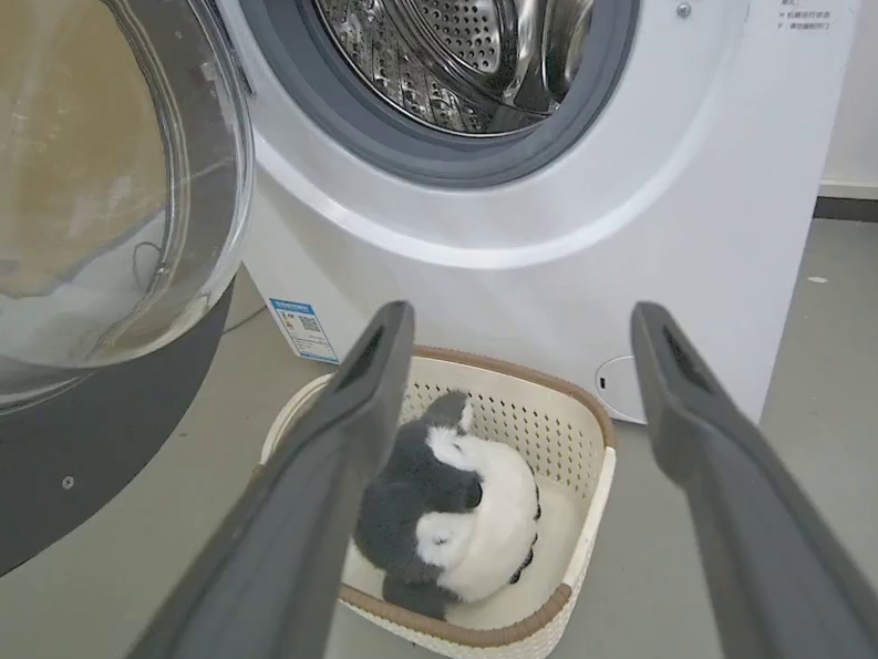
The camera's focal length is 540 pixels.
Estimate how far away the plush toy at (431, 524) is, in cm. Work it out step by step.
Actual span ≈ 15.3 cm
Edges: (376, 566), (521, 456)
Span in pixels = √((521 - 376)² + (566 - 456)²) = 182 px
Distance = focal length × actual span / span in pixels = 540 × 15.3 / 182 = 45.4 cm
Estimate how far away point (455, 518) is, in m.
0.419
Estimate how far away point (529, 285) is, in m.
0.534
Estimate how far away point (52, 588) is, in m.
0.584
